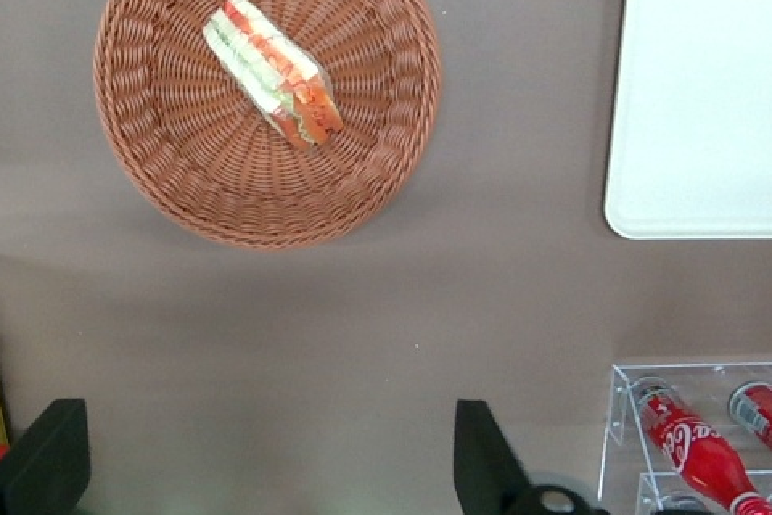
(1) How far must the arm move sideways so the gripper is aligned with the basket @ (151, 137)? A rough figure will do.
Solution: It's 0.14 m to the left.
(2) Before grasping the sandwich, should you move the gripper right?
Solution: no
(3) Along the approach direction, how far must the gripper still advance to reach the basket? A rough figure will do.
Solution: Something like 0.42 m.
